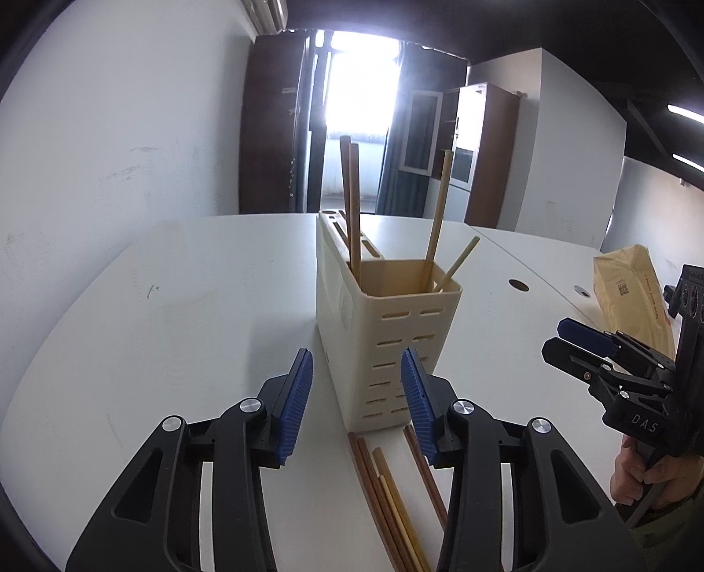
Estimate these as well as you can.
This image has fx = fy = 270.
What is the distance between the camera and the cream plastic utensil holder near <387, 335>? Reply in plain English. The image puts the cream plastic utensil holder near <387, 335> at a depth of 17.4 centimeters.
What is the distance between the camera and the spot at <530, 176>? Reply in plain English. The image puts the spot at <530, 176> at a depth of 175.2 centimeters.
What is the distance between the camera and the white table near <154, 330>? Reply in plain English. The image puts the white table near <154, 330> at a depth of 32.1 centimeters.
What is the distance between the camera and the spot at <272, 211>? Reply in plain English. The image puts the spot at <272, 211> at a depth of 211.2 centimeters.
What is the distance between the camera and the spot at <185, 138>? Reply in plain English. The image puts the spot at <185, 138> at a depth of 88.7 centimeters.
What is the distance between the camera and the spot at <181, 239>? Reply in plain English. The image puts the spot at <181, 239> at a depth of 60.8 centimeters.
